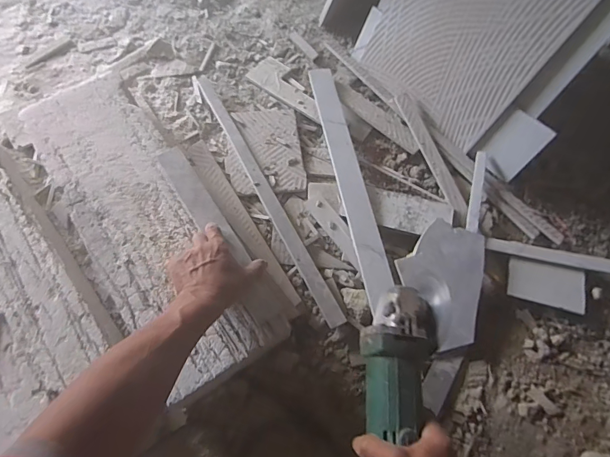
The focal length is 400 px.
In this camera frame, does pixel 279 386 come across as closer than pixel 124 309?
No

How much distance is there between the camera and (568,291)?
0.753 meters

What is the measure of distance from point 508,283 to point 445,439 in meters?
0.416

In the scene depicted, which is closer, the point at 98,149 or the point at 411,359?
the point at 411,359

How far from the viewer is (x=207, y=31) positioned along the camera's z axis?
956 millimetres

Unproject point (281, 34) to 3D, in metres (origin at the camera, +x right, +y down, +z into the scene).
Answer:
(-0.059, -0.458, 0.960)

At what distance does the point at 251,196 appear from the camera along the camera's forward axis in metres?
0.772

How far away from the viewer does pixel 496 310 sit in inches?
28.47

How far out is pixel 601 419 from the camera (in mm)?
673

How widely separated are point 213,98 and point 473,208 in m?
0.568

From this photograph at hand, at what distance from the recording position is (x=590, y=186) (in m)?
0.870

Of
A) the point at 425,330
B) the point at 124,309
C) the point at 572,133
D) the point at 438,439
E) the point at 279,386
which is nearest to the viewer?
the point at 438,439

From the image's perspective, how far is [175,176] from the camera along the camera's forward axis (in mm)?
653

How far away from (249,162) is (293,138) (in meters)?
0.113

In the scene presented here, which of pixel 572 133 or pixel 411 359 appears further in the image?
pixel 572 133

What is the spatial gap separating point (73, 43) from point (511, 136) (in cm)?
96.4

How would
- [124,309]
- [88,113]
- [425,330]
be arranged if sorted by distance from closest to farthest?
1. [425,330]
2. [124,309]
3. [88,113]

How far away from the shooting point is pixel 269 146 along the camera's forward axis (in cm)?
81.1

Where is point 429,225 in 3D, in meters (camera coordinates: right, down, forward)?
(0.224, -0.004, 0.754)

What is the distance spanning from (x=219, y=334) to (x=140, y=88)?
0.599 metres

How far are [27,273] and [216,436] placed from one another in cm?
38.5

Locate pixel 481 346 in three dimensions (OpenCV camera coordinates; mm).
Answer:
(294, 199, 695)

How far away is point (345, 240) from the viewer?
2.422 feet
